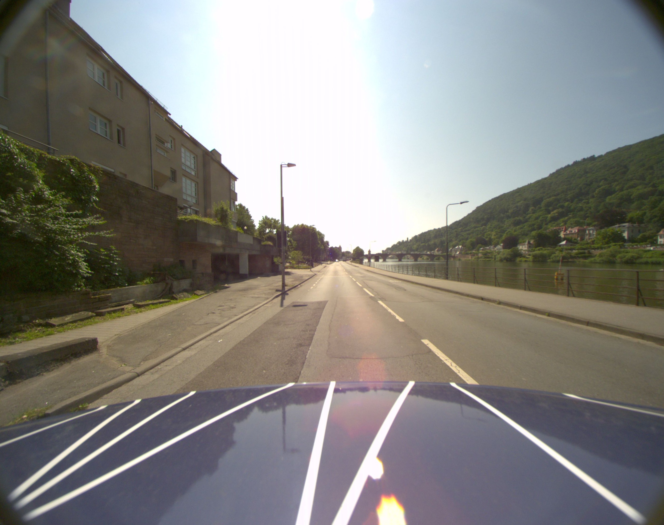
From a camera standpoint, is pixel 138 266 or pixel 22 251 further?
pixel 138 266

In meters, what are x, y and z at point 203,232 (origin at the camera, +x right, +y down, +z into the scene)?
(-7.47, -1.90, 13.43)

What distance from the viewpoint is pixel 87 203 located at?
7895 millimetres

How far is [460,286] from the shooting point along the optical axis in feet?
53.8

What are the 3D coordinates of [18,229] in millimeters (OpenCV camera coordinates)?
(-7414, -830, 5493)

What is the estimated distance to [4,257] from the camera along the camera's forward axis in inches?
203

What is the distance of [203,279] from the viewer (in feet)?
43.8

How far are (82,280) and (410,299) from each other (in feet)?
39.4

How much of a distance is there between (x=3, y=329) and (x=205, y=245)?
9785mm

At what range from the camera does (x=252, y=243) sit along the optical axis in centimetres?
2478

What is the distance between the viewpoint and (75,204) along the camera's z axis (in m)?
7.62

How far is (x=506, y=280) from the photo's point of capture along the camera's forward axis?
1201 cm

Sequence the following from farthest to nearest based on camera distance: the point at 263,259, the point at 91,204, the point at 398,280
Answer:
the point at 263,259 → the point at 398,280 → the point at 91,204

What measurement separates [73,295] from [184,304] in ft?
10.8

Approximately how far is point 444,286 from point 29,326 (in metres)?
19.0

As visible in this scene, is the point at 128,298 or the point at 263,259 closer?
the point at 128,298

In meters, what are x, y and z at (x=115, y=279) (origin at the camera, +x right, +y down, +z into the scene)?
(-8.30, 0.56, 8.90)

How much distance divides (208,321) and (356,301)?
5940mm

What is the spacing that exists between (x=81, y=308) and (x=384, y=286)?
15.5 meters

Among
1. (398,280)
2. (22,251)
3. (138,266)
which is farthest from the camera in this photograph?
(398,280)

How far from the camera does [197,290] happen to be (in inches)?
495

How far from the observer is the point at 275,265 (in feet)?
115

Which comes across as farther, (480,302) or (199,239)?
(199,239)
